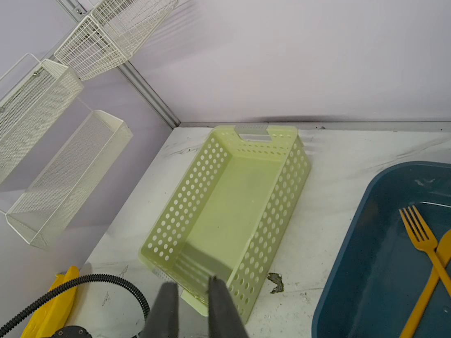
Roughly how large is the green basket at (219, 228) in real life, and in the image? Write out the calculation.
Actual size ≈ 29.2 cm
Edges: (186, 301), (262, 127)
Size in pixels = √((262 − 186)² + (301 − 127)²) = 190 px
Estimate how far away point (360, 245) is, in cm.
32.2
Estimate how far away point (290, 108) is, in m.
0.59
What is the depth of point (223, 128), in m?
0.57
